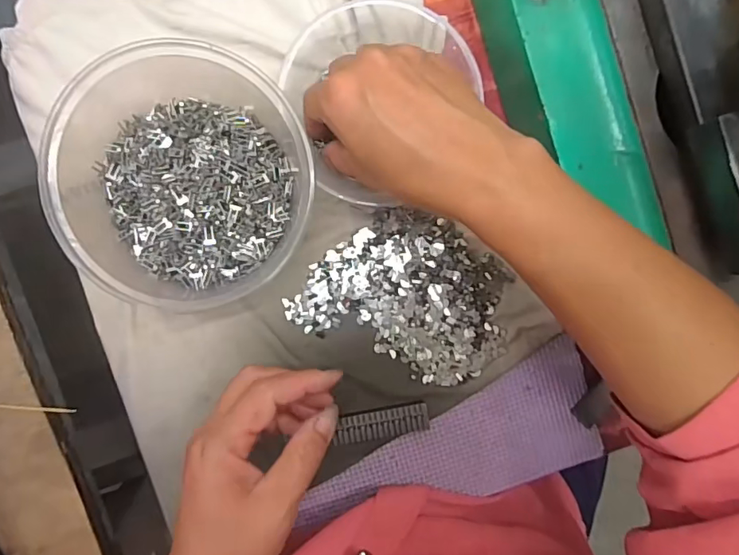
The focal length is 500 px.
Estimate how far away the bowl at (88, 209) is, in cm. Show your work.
Endpoints: (38, 175), (315, 175)
Real size ≈ 16.5 cm
Apparent size = 315 - 38 = 277 px
Depth = focal length * real size / apparent size = 500 * 16.5 / 277 = 29.8 cm
